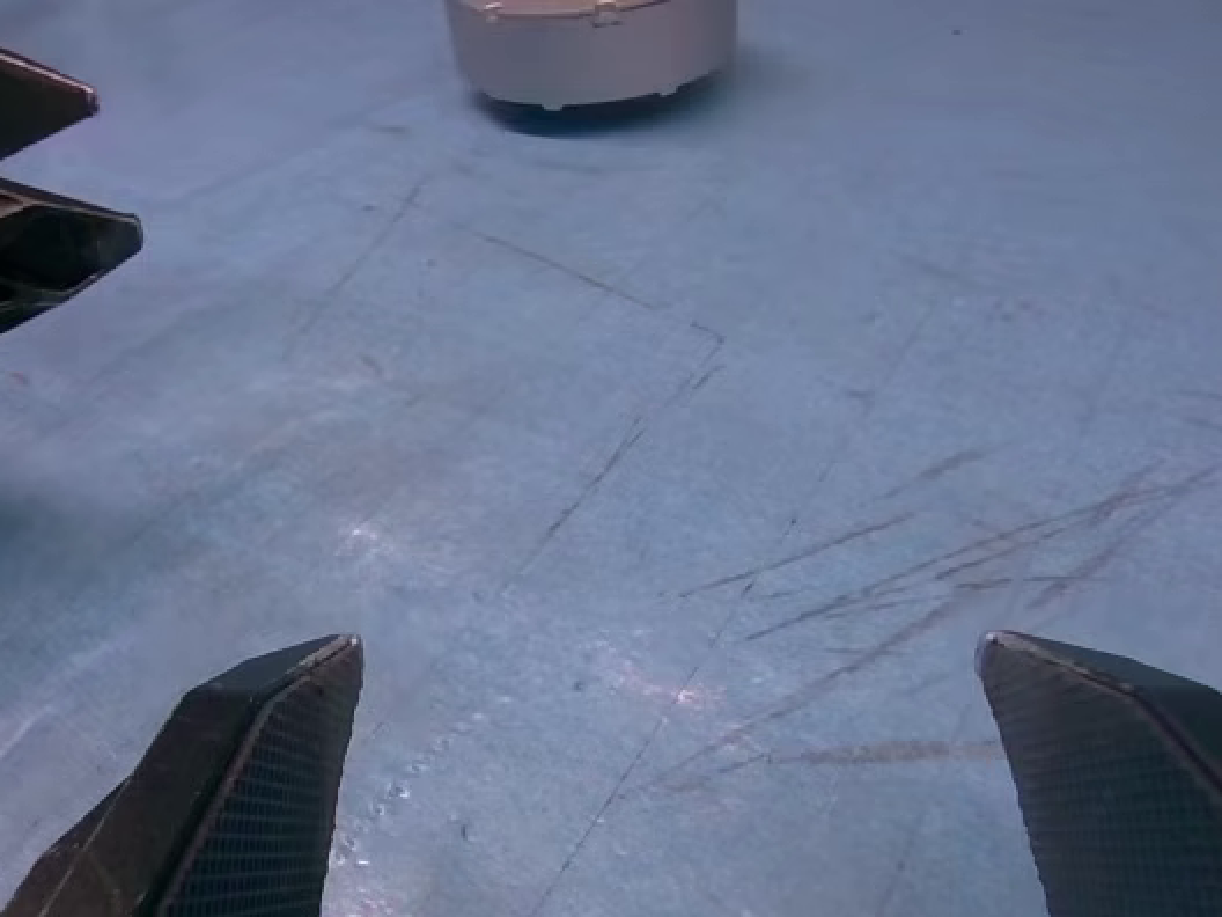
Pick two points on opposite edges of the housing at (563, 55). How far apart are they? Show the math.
Actual size ≈ 8.9 cm
Edge pixels: (454, 55), (732, 55)
Apparent size = 732 - 454 = 278 px
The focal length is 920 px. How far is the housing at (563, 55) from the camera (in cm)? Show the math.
Depth = focal length * actual size / apparent size = 920 * 8.9 / 278 = 29.5 cm
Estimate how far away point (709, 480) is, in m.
0.175
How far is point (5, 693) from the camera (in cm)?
15.4
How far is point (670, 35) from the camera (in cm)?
27.3
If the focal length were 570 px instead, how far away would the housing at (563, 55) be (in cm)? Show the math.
Depth = focal length * actual size / apparent size = 570 * 8.9 / 278 = 18.2 cm
